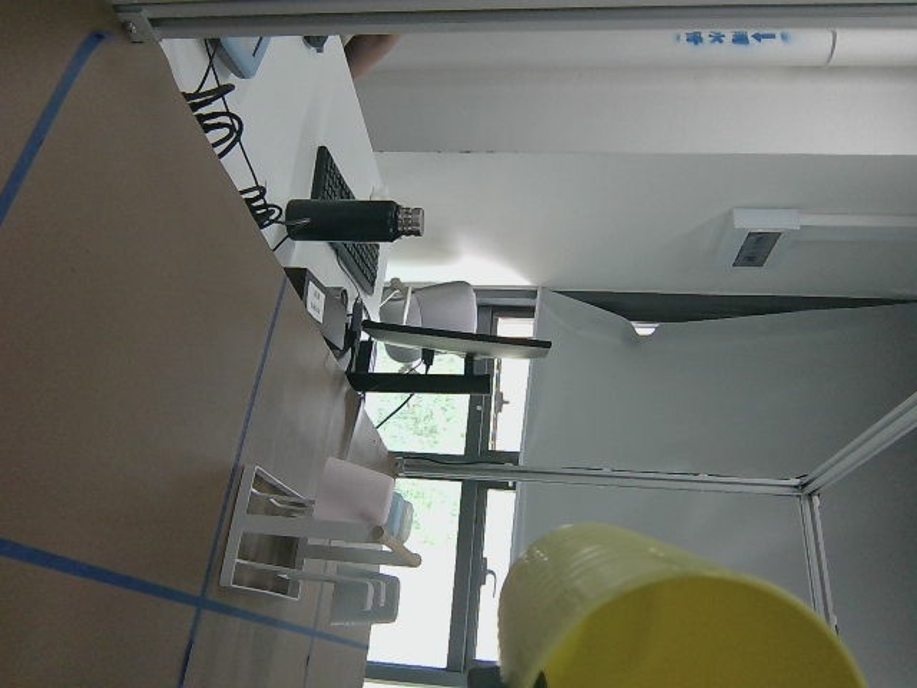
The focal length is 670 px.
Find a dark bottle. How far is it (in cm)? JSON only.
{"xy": [335, 221], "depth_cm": 110.0}
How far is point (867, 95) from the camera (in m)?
2.303
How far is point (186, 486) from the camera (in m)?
0.639
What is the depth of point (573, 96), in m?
2.430
